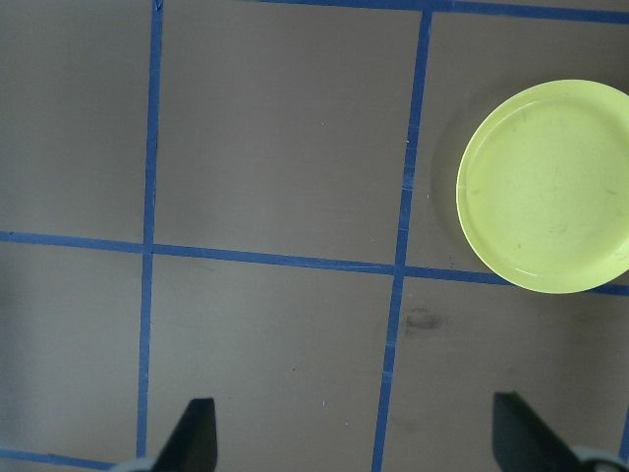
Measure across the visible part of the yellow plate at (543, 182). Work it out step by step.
Physical span ~ 18.1 cm
Opposite edges: (542, 84), (542, 291)
Apparent span = 291 - 84 = 207 px
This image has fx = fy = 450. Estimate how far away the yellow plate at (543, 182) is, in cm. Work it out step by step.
Distance = focal length * physical span / apparent span = 450 * 18.1 / 207 = 39.3 cm
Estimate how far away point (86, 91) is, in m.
0.425
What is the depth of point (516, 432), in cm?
12.8
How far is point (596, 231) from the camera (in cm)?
40.8
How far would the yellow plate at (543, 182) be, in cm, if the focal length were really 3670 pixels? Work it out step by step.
Distance = focal length * physical span / apparent span = 3670 * 18.1 / 207 = 320.9 cm
